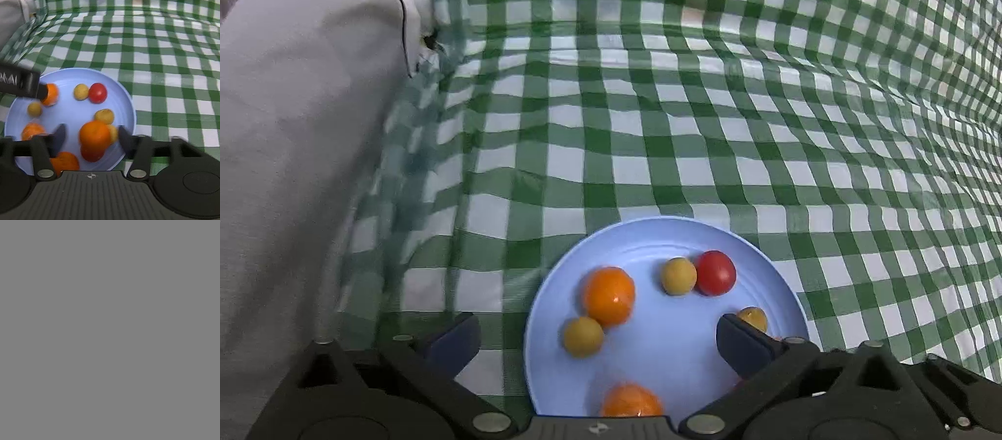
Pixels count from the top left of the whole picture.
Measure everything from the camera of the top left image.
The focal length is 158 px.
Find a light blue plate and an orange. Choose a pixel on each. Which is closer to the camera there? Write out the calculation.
Light blue plate: at (123, 97), depth ~ 23.4 cm
Orange: at (94, 135), depth ~ 17.7 cm
Depths: 17.7 < 23.4
Closer to the camera: orange
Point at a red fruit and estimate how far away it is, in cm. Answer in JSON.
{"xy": [92, 153], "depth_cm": 17.9}
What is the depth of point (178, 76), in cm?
27.1
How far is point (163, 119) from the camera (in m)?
0.22
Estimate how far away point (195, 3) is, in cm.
38.6
